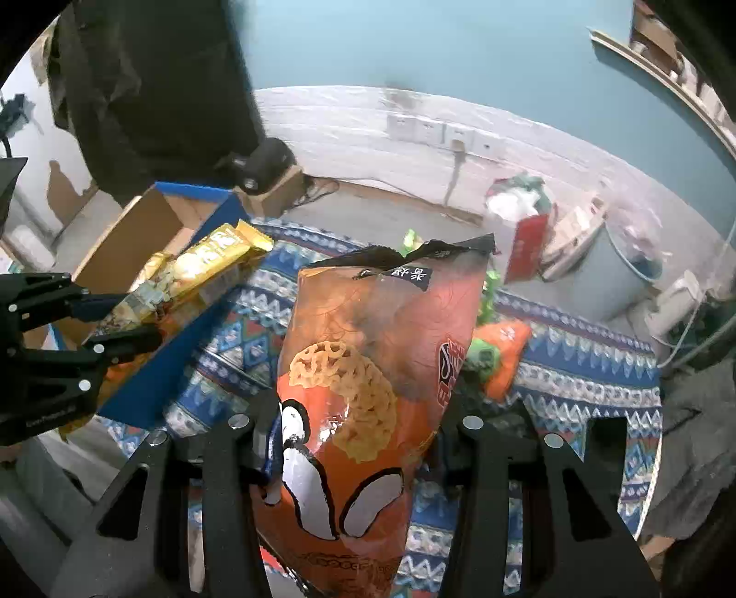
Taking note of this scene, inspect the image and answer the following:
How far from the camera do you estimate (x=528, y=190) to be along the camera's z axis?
59.6 cm

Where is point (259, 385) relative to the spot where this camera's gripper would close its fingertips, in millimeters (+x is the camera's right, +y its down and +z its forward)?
(-107, 59, 159)

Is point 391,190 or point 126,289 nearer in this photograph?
point 126,289

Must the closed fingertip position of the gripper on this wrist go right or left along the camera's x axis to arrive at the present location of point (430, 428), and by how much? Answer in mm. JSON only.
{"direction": "right", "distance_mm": 21}

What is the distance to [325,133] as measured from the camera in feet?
2.76

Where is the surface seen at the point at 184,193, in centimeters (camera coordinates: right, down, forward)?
(-25.6, -15.6, 34.7)

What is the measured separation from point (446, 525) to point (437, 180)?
0.88 meters

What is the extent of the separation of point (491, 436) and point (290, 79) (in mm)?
997

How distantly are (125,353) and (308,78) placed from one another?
35.35 inches

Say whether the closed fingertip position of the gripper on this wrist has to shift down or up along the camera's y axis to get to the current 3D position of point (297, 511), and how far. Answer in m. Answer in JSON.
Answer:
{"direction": "down", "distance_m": 0.024}

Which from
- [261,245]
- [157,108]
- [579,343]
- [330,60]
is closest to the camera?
[261,245]

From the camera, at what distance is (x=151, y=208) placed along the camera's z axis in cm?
37.6

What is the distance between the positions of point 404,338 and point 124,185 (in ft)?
3.28

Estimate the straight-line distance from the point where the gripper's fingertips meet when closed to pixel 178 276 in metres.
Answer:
0.13

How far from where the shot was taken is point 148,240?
1.286 feet

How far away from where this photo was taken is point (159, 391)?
0.27 m

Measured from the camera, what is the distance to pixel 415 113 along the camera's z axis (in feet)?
2.18

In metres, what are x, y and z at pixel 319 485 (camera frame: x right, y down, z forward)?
(-0.010, 0.050, 0.064)

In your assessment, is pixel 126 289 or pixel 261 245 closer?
pixel 261 245

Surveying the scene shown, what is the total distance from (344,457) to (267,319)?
275mm

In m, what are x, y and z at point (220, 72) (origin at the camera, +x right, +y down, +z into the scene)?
(-0.427, -0.708, 0.605)

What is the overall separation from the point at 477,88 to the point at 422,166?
32.0 centimetres

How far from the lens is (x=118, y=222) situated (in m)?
0.33

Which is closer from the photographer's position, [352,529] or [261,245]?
[352,529]

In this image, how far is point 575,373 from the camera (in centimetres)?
25.9

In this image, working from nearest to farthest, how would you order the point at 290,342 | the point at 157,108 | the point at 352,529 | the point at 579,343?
the point at 352,529 < the point at 290,342 < the point at 579,343 < the point at 157,108

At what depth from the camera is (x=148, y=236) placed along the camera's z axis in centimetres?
39.0
